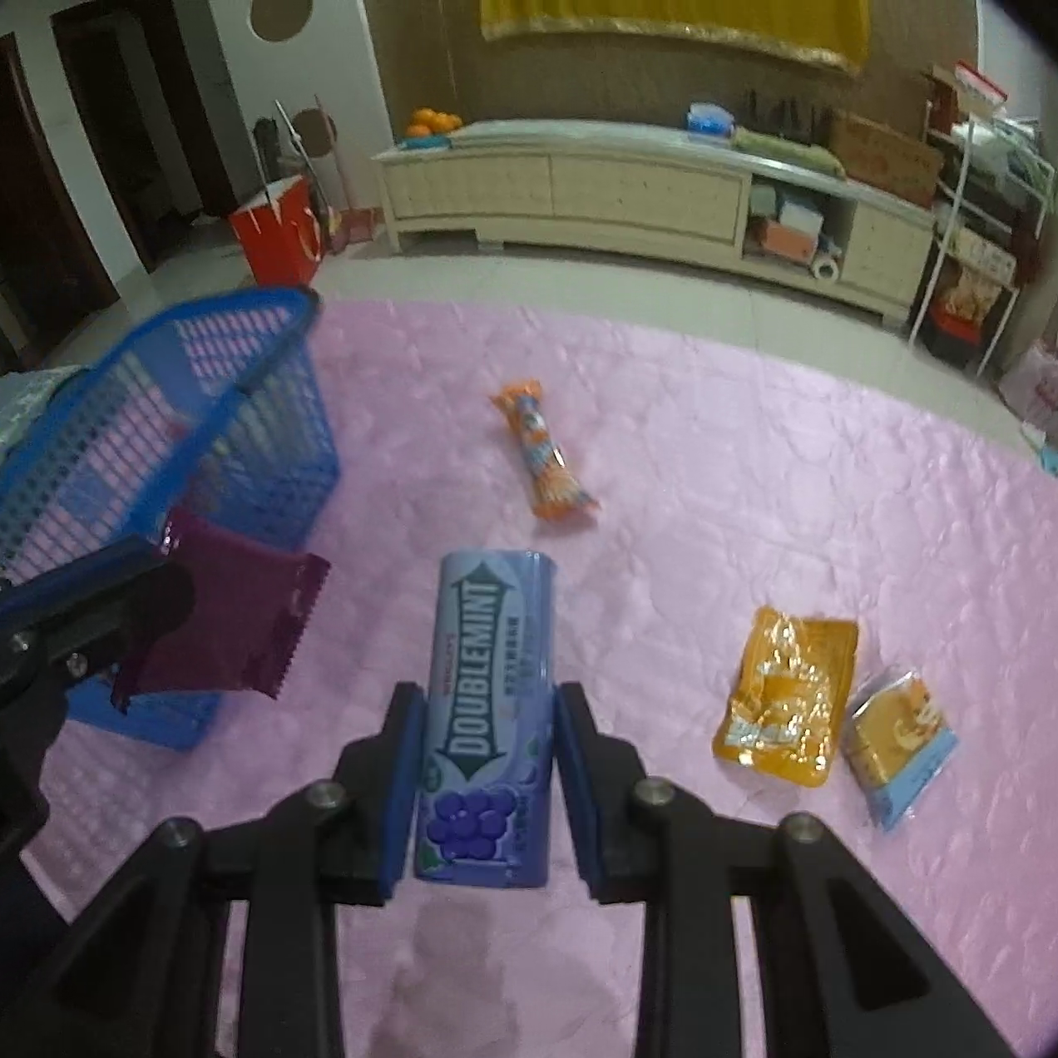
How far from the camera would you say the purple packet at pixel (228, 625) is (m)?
Approximately 0.13 metres

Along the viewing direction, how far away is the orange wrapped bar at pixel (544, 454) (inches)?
Approximately 11 inches

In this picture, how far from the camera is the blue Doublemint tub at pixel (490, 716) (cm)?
Approximately 10 centimetres

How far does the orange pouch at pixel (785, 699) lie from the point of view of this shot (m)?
Approximately 0.20 metres

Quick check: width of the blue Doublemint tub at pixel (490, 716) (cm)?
Approximately 3 centimetres

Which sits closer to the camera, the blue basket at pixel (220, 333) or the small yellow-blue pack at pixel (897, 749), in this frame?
The small yellow-blue pack

